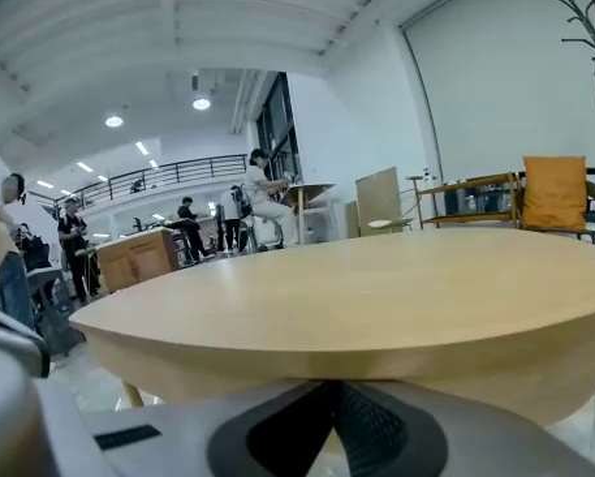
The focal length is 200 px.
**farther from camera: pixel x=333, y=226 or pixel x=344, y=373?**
Pixel x=333, y=226

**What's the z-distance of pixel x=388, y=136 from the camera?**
1.80 meters

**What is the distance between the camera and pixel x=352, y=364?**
0.07 meters

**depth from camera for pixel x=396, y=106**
1.63 meters

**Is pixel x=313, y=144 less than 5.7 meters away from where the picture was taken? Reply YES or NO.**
YES

